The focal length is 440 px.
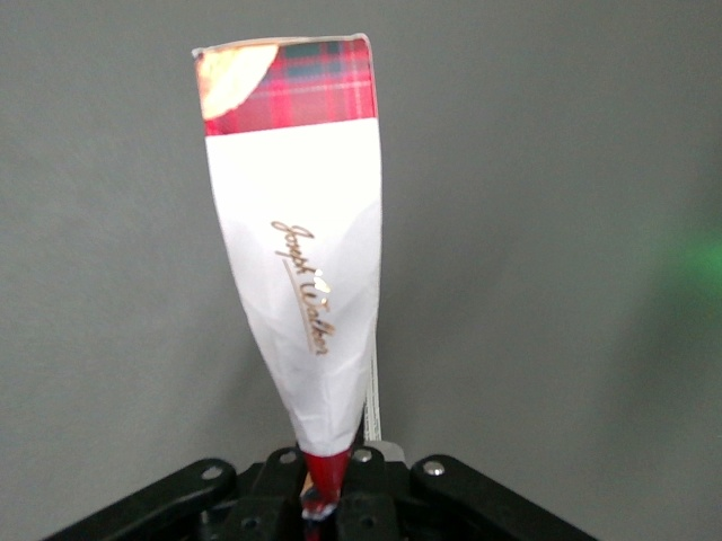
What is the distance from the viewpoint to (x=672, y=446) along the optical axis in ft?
1.468

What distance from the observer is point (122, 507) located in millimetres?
96

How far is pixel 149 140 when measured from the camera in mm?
266

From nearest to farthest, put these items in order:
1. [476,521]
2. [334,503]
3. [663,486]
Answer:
[476,521] → [334,503] → [663,486]

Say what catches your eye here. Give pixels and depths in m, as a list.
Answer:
- box (301,272): 0.103 m

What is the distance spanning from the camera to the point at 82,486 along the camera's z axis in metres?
0.272

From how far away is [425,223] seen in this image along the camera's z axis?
1.091ft

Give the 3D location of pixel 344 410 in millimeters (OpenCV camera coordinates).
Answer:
(-5, 35, 115)

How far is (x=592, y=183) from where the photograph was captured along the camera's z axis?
0.382 meters

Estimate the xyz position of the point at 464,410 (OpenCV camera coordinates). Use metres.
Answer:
(0.082, 0.111, 0.360)

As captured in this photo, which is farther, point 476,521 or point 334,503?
point 334,503

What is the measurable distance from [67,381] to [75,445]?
41 mm

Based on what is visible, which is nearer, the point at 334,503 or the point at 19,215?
the point at 334,503

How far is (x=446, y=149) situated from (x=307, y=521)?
0.924 ft

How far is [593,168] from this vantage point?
0.380 meters

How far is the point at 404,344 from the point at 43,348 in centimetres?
23.5

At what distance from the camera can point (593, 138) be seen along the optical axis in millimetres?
377

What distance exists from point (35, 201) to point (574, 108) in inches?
15.66
